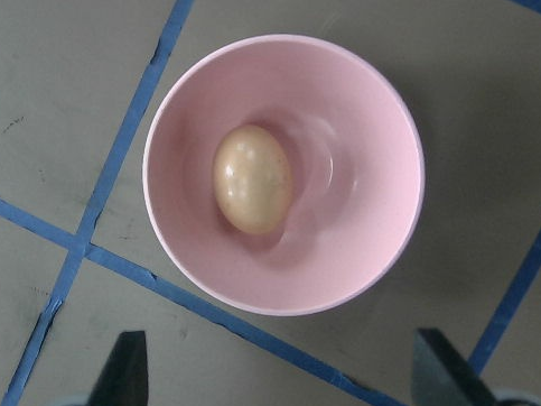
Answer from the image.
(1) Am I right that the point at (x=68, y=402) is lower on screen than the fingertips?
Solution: yes
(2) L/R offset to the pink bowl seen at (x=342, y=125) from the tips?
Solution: right 4.5cm
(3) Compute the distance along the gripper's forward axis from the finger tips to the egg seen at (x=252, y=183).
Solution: about 11.4cm
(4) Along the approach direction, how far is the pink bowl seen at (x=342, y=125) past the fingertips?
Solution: about 13.0cm
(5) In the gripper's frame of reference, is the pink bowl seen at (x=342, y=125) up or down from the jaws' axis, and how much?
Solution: up 6.5cm
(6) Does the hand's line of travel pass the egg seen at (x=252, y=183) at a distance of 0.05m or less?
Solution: yes
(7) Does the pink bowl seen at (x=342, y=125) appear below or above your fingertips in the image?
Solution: above
